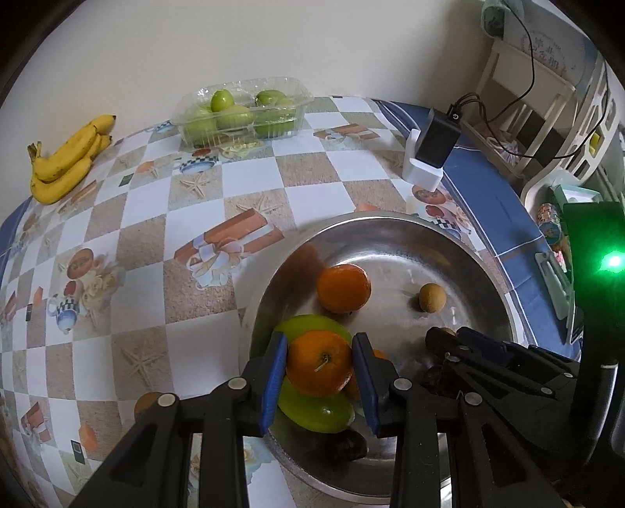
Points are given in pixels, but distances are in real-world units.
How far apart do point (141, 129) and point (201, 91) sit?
0.149 m

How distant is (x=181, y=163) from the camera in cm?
25.2

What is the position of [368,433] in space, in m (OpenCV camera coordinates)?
(0.039, 0.119, 0.150)

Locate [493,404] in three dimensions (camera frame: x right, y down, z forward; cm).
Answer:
(6.5, 4.8, 6.1)

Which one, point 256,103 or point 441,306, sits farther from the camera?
point 256,103

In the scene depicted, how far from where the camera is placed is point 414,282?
20.9 cm

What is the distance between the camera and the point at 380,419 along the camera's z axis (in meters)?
0.063

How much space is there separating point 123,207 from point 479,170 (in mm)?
552

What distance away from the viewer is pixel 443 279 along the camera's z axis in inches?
8.27

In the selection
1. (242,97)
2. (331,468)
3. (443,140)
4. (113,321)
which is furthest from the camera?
(242,97)

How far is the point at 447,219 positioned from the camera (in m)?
0.253

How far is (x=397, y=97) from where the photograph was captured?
1.303 feet

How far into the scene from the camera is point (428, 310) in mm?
186

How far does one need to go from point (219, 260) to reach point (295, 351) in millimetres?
127

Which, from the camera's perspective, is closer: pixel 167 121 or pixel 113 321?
pixel 113 321

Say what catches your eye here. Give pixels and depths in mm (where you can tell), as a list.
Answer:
- black charger (434, 143): 225 mm
- plain cream wall (234, 43)
- orange (318, 365): 106 mm

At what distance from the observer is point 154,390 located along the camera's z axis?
14.4 centimetres

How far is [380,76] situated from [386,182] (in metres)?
0.301
